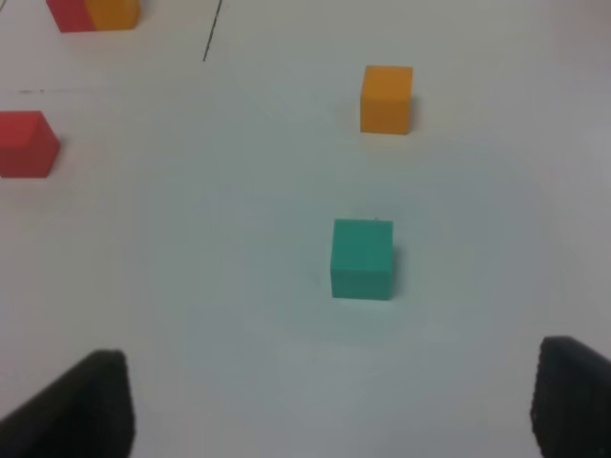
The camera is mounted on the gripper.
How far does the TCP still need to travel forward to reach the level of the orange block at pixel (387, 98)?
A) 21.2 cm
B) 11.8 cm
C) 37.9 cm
C
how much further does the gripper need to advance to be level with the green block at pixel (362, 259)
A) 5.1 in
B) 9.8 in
B
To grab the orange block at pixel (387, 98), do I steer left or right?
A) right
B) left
A
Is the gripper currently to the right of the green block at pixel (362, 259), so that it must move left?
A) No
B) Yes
A
